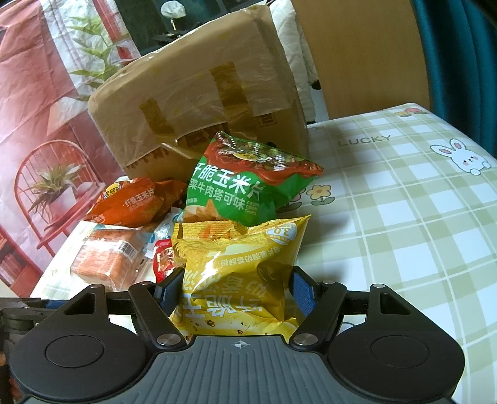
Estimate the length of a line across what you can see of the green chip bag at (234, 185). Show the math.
Actual span ≈ 9.2 cm
Edge pixels: (193, 173), (288, 202)
Span in pixels = √((288 - 193)² + (202 - 173)²) = 99 px
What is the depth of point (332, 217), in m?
0.229
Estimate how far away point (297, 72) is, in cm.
66.8
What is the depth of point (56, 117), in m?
0.742
